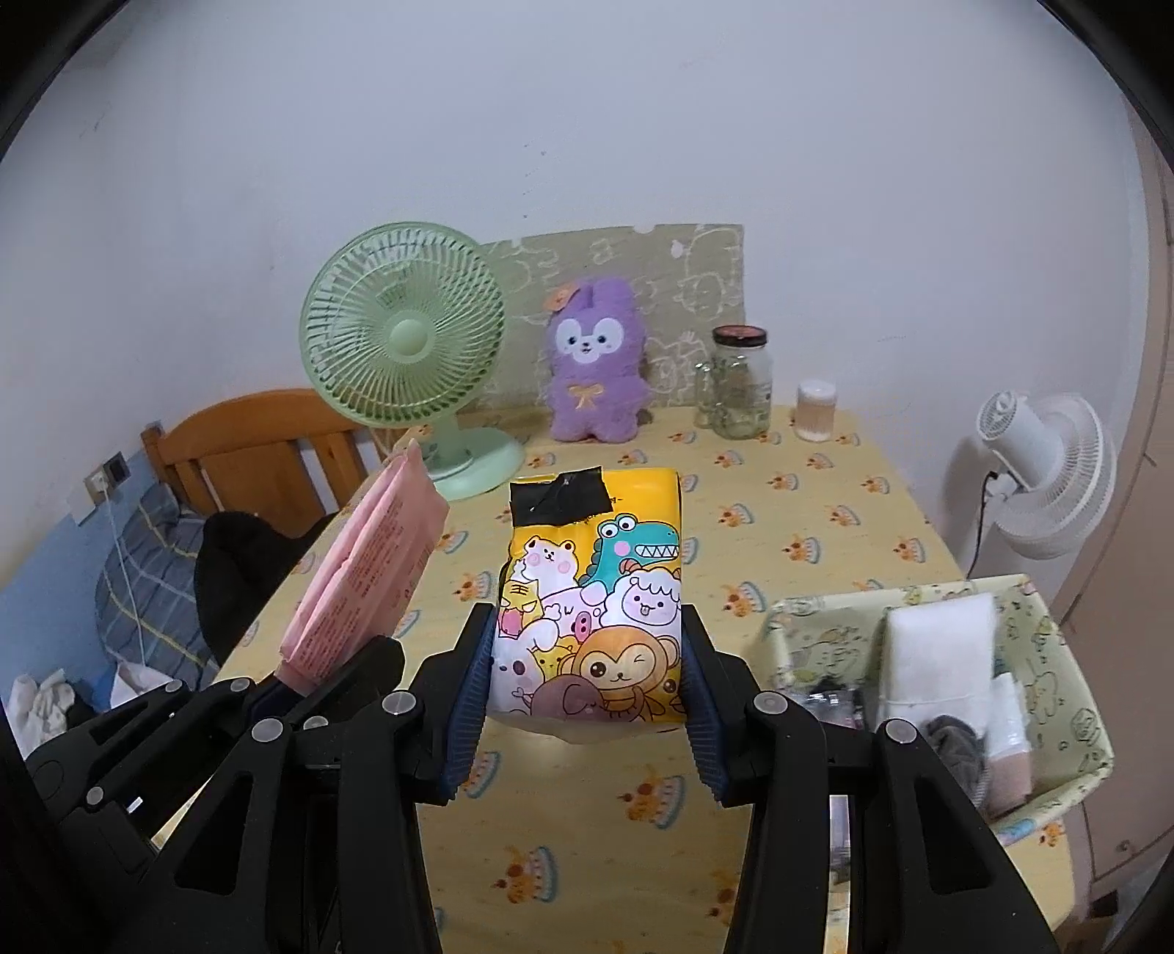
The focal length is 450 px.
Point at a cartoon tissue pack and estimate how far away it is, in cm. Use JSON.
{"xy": [588, 607], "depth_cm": 10.9}
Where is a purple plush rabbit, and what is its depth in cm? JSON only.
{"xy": [596, 395], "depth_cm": 57.2}
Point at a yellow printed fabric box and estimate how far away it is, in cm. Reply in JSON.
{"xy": [813, 637], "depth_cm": 21.9}
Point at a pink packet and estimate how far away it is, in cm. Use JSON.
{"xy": [356, 597], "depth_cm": 12.1}
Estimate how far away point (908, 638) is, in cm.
18.4
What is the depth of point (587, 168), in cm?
49.6
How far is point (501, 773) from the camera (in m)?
0.249
